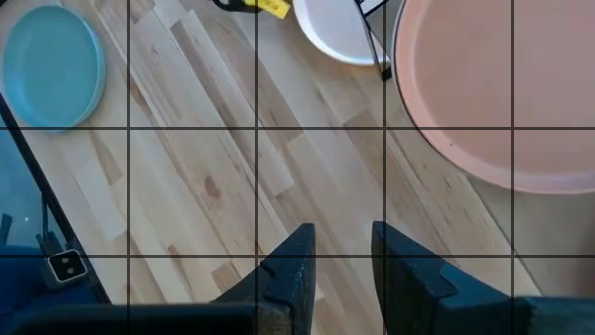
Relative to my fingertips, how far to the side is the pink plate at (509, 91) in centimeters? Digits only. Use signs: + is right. +12.5
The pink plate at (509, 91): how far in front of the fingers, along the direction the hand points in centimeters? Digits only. 13.7
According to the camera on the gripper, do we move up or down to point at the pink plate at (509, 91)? up
